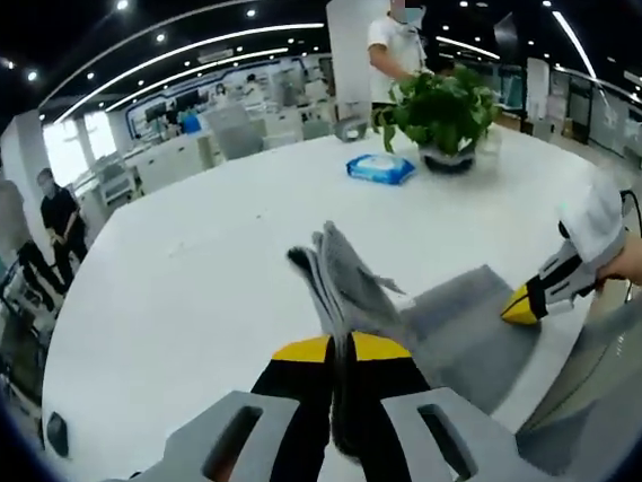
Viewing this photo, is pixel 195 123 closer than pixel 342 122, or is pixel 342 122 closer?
pixel 342 122

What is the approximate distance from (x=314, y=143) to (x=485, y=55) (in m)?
5.773

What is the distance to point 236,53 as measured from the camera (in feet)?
13.810

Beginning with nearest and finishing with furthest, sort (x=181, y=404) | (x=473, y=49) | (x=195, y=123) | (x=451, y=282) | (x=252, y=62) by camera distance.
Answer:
(x=181, y=404), (x=451, y=282), (x=195, y=123), (x=473, y=49), (x=252, y=62)

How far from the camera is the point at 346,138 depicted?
967 mm

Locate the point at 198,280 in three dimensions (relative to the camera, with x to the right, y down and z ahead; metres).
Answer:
(-0.224, 0.072, 0.391)

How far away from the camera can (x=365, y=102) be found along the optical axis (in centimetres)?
299.8

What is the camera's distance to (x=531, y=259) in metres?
0.302

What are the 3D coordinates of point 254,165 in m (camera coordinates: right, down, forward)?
(-0.258, -0.288, 0.866)

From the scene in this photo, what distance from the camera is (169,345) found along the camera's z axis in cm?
28.1

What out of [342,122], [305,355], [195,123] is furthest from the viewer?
[195,123]

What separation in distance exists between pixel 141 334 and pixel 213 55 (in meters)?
6.329

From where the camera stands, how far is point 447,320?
265 millimetres

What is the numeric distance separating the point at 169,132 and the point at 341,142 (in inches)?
195.15

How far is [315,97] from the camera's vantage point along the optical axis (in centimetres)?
290.3

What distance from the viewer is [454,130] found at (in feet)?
1.532

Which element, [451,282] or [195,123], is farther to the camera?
[195,123]

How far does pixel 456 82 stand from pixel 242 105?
1.601 meters

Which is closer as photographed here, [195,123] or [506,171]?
[506,171]

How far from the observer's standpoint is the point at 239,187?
70.6 centimetres

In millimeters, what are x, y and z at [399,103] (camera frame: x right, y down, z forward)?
(221, -393, 577)

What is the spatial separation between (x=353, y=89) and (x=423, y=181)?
10.844ft

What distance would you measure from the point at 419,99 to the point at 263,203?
49.1cm
